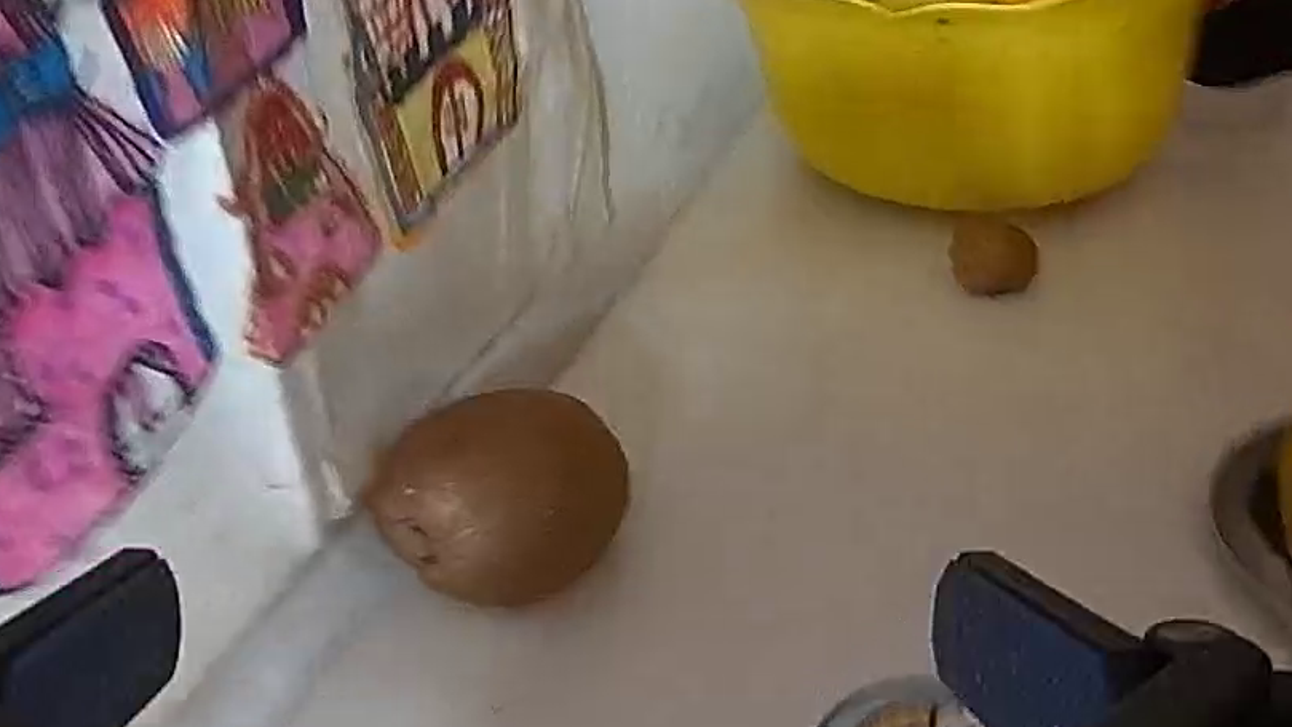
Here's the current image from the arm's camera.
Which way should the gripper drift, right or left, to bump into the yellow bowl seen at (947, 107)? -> right
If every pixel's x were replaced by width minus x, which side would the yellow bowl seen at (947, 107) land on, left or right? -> left
